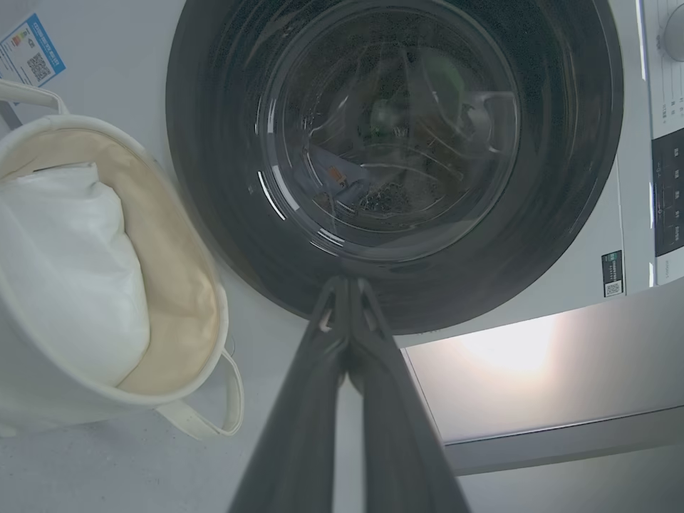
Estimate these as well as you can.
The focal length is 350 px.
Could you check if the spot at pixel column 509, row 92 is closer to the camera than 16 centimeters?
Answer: no
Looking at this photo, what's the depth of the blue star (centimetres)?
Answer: not in the image
